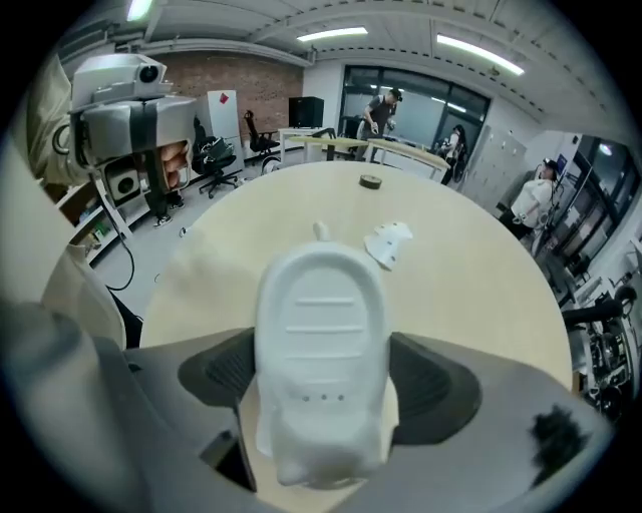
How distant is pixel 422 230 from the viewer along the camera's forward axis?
0.850 feet

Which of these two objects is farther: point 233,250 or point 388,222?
point 388,222

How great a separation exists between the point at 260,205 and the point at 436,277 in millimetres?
321

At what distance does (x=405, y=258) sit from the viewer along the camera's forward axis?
0.673 ft

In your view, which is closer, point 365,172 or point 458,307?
point 458,307

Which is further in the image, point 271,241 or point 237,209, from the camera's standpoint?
point 237,209

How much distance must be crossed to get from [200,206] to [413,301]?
7.721 feet

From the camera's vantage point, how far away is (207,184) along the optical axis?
186.8cm

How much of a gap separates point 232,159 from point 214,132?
0.694 metres

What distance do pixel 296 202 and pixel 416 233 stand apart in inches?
9.27

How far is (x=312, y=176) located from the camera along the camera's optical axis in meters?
0.390

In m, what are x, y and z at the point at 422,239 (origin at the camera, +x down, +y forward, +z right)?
(-0.029, 0.240, 0.178)

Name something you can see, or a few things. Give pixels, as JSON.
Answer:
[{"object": "brick wall", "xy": [241, 75]}]

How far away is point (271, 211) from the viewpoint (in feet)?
0.841

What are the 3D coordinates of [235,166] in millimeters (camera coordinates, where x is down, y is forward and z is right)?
(-1639, 2306, -1602)

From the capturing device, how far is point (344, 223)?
248 mm

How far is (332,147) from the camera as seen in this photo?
1318 mm

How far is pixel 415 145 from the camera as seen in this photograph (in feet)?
9.328
